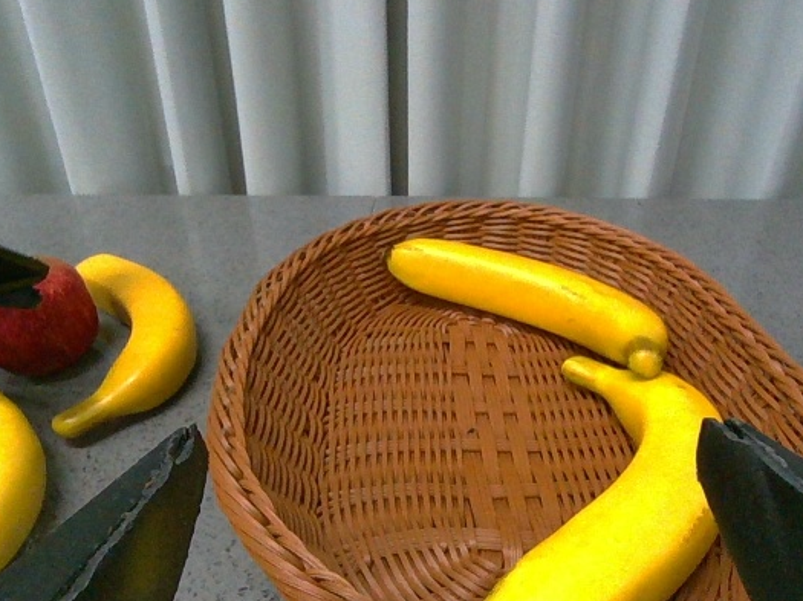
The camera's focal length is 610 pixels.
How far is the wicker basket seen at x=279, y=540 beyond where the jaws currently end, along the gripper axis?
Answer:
5.5 centimetres
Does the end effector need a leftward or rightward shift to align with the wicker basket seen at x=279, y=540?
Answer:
left
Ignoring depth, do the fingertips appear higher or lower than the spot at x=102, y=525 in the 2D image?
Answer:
higher
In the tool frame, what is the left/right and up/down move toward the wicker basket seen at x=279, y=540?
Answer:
left 4.2 centimetres, then down 9.5 centimetres
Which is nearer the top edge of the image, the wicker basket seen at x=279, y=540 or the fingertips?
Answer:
the fingertips
